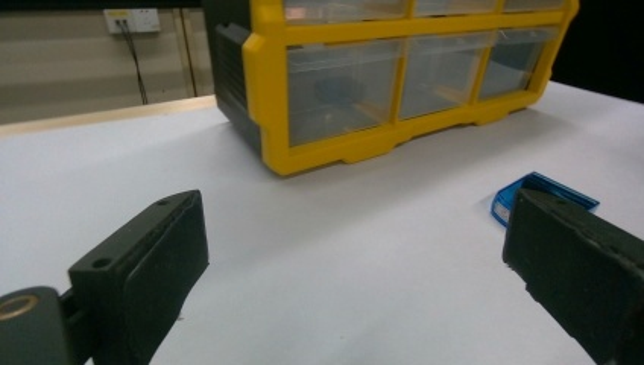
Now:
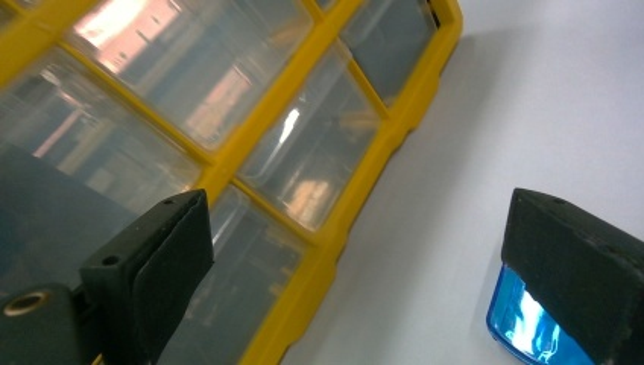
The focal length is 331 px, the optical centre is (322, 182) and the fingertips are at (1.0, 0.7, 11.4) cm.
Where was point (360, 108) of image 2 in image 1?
[459, 87]
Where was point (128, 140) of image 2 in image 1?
out of view
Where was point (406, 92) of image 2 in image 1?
[487, 102]
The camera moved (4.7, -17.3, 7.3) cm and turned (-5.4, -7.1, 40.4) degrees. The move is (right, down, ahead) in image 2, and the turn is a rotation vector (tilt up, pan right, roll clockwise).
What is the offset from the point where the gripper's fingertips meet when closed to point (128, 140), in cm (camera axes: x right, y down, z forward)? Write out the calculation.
Same point in image 1: out of view, so can't triangulate
Depth ≈ 15.7 cm
Right of the camera = (x − centre x) × depth / focal length = (128 − 322) × 15.7 / 331 = -9.2 cm
Down from the camera = (y − centre y) × depth / focal length = (140 − 182) × 15.7 / 331 = -2.0 cm
From the fingertips = (right, down, depth) − fingertips = (-9.2, -2.0, 15.7) − (1.0, 0.7, 11.4) = (-10.2, -2.7, 4.3) cm
Would the fingertips close on that exact spot? no
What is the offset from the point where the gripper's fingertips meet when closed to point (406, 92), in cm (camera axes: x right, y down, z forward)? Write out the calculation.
Same point in image 1: (487, 102)
Lens distortion: small
With the camera's turn undone = (487, 102) rotated by (5.4, 7.1, -40.4) degrees = (432, -48)
Disparity in y = -48 − 92 = -140 px
Pixels from centre = -48 − 182 = -230 px
Depth = (focal length × move down − pixels from centre × move ahead) / disparity = (331 × (-17.3) − (-230) × 7.3) / (-140) = (-5726.3 − (-1679)) / (-140) = -4047.3 / (-140) = 28.9 cm
Right of the camera = (x − centre x) × depth / focal length = (406 − 322) × 28.9 / 331 = 7.3 cm
Down from the camera = (y − centre y) × depth / focal length = (92 − 182) × 28.9 / 331 = -7.9 cm
From the fingertips = (right, down, depth) − fingertips = (7.3, -7.9, 28.9) − (1.0, 0.7, 11.4) = (6.3, -8.6, 17.5) cm
Would the fingertips close on that exact spot? no
